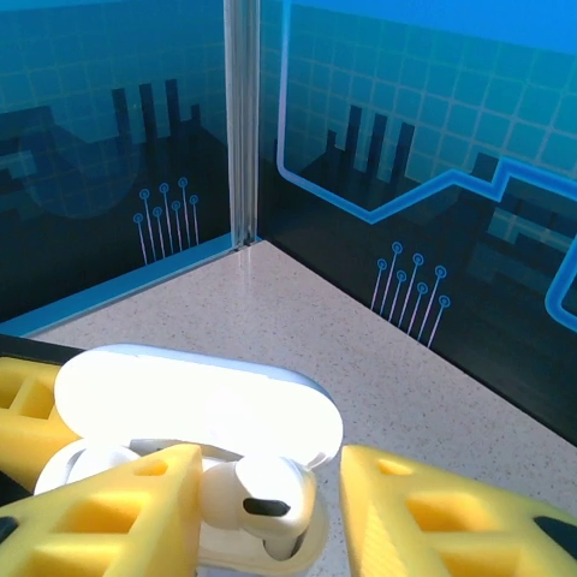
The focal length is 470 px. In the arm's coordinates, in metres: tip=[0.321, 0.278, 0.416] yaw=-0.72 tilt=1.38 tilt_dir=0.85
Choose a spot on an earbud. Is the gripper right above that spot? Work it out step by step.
Earbud: at (260, 495)
Spot straight below the gripper: (270, 468)
Offset right in the picture ≈ -0.002 m
Offset up in the picture ≈ -0.007 m
Picture right, in the arm's axes = (cos(yaw), sin(yaw)) = (cos(-0.72), sin(-0.72)) = (0.752, -0.659)
Picture up, in the arm's axes = (-sin(yaw), cos(yaw)) = (0.659, 0.752)
Move = offset right * picture right + offset up * picture up = -0.002 * (0.752, -0.659) + (-0.007) * (0.659, 0.752) = (-0.006, -0.004) m
Goal = tip + move = (0.321, 0.278) + (-0.006, -0.004) = (0.315, 0.274) m
Length of the move = sqrt((-0.006)^2 + (-0.004)^2) = 0.007 m
Lined up (within 0.02 m)? 0.007 < 0.02, so yes
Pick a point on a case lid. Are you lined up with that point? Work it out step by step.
Case lid: at (122, 393)
Spot straight below the gripper: (270, 468)
Offset right in the picture ≈ -0.031 m
Offset up in the picture ≈ 0.011 m
Picture right, in the arm's axes = (cos(yaw), sin(yaw)) = (cos(-0.72), sin(-0.72)) = (0.752, -0.659)
Picture up, in the arm's axes = (-sin(yaw), cos(yaw)) = (0.659, 0.752)
Move = offset right * picture right + offset up * picture up = -0.031 * (0.752, -0.659) + 0.011 * (0.659, 0.752) = (-0.016, 0.029) m
Goal = tip + move = (0.321, 0.278) + (-0.016, 0.029) = (0.305, 0.307) m
Length of the move = sqrt((-0.016)^2 + 0.029^2) = 0.033 m
Lined up (within 0.02 m)? 0.033 >= 0.02, so no
